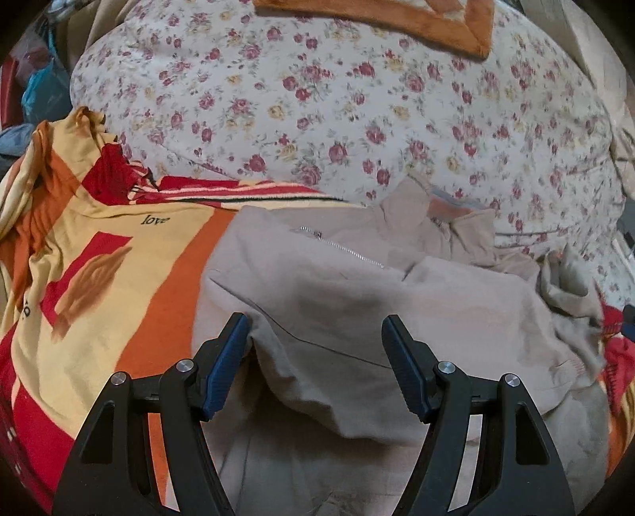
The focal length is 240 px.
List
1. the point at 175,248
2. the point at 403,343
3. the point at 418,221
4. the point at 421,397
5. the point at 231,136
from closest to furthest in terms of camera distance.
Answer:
the point at 421,397 < the point at 403,343 < the point at 175,248 < the point at 418,221 < the point at 231,136

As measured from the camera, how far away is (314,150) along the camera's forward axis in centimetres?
30.4

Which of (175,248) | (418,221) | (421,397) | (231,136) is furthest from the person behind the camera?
(231,136)

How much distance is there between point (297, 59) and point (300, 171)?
0.602ft

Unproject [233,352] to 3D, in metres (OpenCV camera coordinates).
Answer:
(-0.033, 0.038, 0.092)

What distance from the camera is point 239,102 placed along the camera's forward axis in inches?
11.56

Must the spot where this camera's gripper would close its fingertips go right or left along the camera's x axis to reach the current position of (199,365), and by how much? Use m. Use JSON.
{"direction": "left", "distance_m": 0.041}

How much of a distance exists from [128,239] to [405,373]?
0.317 m

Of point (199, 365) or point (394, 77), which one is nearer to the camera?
point (199, 365)

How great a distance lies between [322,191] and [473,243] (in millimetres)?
215

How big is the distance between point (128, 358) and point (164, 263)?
10.4 centimetres

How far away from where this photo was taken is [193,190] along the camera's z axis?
30.2 cm

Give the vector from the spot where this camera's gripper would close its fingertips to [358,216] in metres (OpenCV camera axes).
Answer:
(0.055, -0.088, 0.164)

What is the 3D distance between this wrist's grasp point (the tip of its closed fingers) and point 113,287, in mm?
191

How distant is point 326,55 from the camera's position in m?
0.267

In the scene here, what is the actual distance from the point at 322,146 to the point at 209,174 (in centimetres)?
17.1

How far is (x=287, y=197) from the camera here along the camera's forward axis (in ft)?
1.014

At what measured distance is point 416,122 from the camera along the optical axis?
28.7 centimetres

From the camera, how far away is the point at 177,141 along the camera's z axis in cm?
30.7

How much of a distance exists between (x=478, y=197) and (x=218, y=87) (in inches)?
17.14

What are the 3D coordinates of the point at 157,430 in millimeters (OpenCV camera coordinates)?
(-103, 112, 107)

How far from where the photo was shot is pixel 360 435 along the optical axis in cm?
11.2

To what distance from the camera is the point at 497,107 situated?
0.263 metres

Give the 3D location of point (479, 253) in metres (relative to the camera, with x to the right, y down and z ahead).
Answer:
(0.214, -0.008, 0.266)

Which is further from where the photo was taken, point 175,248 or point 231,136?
point 231,136

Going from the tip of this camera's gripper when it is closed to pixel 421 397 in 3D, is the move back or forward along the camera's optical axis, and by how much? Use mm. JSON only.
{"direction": "back", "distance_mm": 65}
